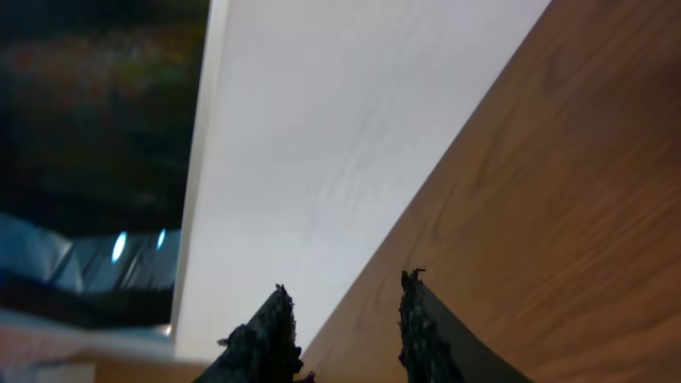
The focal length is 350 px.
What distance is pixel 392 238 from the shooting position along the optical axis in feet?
2.091

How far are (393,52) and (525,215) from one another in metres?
0.246

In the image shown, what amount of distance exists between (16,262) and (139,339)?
37.8 centimetres

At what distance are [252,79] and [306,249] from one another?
352 millimetres

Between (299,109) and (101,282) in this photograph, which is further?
(101,282)

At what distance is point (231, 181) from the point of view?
22.24 inches

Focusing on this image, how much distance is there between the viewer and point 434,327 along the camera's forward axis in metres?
0.069

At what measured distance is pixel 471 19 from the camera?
0.408 meters

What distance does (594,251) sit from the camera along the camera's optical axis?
11.18 inches

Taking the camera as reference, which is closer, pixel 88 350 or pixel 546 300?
pixel 546 300

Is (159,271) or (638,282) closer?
(638,282)

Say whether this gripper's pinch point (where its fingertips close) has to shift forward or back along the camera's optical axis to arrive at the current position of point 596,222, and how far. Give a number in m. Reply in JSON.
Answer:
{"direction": "forward", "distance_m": 0.194}

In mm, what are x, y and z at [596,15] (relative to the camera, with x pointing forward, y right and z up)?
(340, 258, 173)

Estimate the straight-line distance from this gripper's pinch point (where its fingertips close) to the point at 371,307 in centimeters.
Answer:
59.0

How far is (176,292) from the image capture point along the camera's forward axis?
801 millimetres

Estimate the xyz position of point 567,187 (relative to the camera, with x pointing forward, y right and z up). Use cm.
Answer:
(32.3, 21.7, 0.2)

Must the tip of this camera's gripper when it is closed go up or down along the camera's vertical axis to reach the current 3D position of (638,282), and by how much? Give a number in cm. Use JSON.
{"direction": "down", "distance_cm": 3.3}

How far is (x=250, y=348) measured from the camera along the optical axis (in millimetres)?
64

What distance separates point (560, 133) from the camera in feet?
1.135

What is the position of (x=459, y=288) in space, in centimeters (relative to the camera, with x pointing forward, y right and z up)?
(43.2, 15.3, -12.5)

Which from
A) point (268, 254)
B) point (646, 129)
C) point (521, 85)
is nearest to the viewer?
point (646, 129)

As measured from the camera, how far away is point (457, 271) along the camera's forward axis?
0.443m

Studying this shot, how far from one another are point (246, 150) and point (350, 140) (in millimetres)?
159

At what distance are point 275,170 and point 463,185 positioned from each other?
0.284 metres

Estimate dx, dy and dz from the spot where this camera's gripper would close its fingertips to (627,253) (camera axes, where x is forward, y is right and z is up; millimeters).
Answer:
(166, 221, -14)

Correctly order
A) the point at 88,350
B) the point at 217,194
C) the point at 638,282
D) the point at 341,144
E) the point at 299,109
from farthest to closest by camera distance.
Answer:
the point at 88,350, the point at 217,194, the point at 341,144, the point at 299,109, the point at 638,282

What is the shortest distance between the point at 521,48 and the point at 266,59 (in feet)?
1.055
